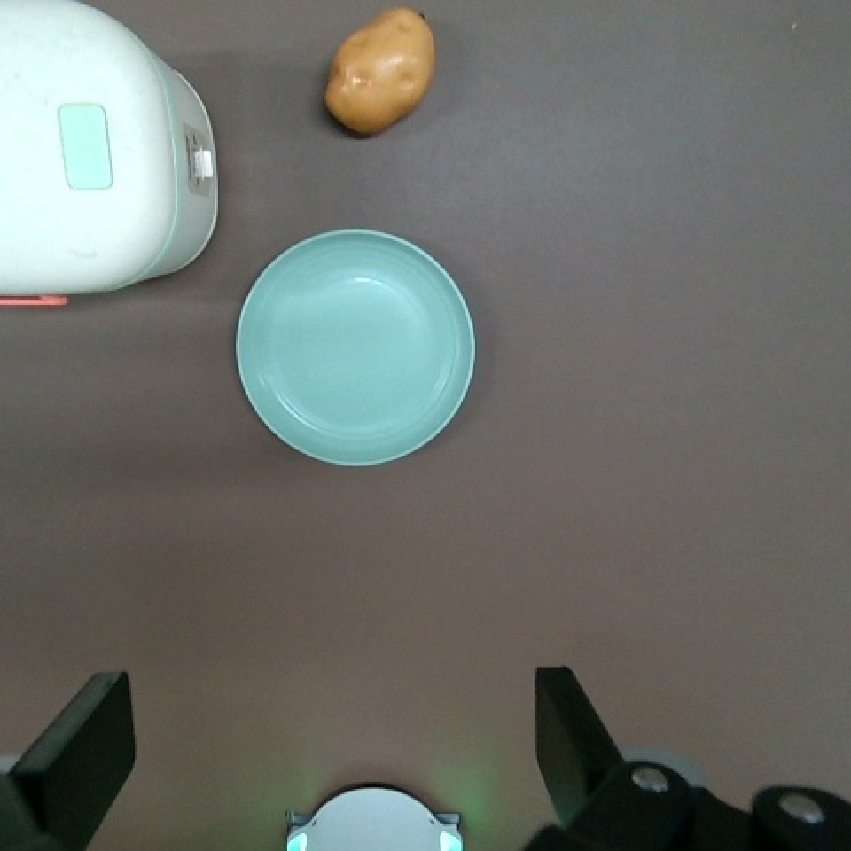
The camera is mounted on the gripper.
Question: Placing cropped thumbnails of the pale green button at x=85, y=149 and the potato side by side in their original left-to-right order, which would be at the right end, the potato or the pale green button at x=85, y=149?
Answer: the potato

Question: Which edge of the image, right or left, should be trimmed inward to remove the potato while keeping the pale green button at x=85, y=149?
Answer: right

